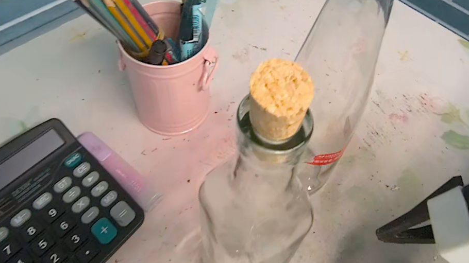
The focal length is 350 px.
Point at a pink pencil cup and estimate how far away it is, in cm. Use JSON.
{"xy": [171, 90], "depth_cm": 36.2}
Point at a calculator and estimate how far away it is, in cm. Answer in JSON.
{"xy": [41, 206], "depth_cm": 33.2}
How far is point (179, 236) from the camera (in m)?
0.355
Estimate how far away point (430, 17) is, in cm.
67.0
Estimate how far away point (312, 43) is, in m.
0.259
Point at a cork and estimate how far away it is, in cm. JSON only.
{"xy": [281, 86], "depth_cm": 11.7}
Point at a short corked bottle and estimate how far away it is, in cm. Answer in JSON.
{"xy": [257, 217], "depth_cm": 17.4}
